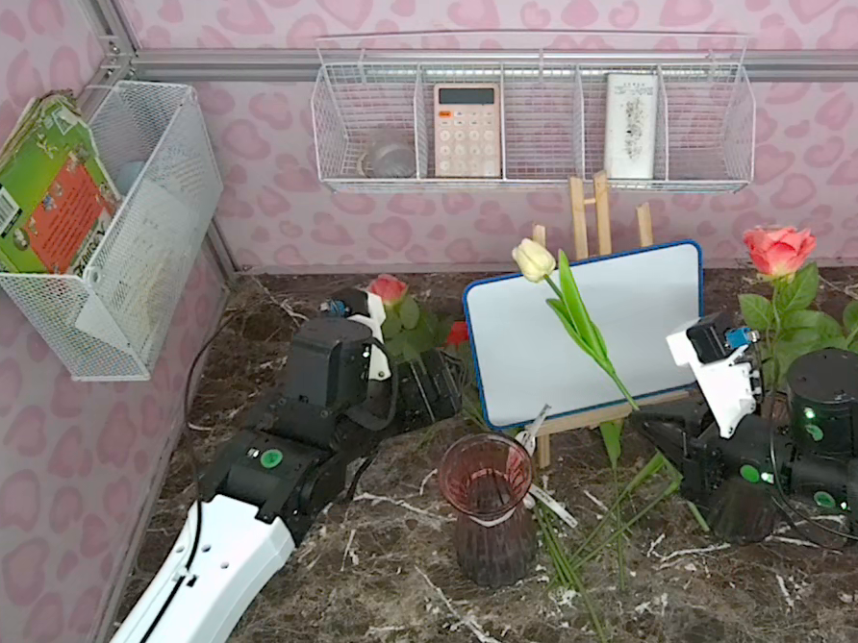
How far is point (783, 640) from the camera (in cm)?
84.2
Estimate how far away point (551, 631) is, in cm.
85.1
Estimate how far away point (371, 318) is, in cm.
68.9
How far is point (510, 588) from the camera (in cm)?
88.4
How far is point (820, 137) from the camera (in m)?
1.087
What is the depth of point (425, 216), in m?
1.194
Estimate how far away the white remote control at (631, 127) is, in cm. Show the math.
Endpoints: (631, 73), (631, 181)
Real span ≈ 13.6 cm
Span in the image = 181 − 73 = 108 px
Focal length ≈ 720 px
Depth = focal length × real span ÷ span in the image = 720 × 13.6 ÷ 108 = 90.7 cm
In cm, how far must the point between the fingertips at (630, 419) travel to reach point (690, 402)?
6.5
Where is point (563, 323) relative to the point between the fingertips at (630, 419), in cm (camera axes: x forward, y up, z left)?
2.9, 8.7, 6.0
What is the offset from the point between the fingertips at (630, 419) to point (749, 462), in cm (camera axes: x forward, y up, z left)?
-9.5, -2.1, -7.9
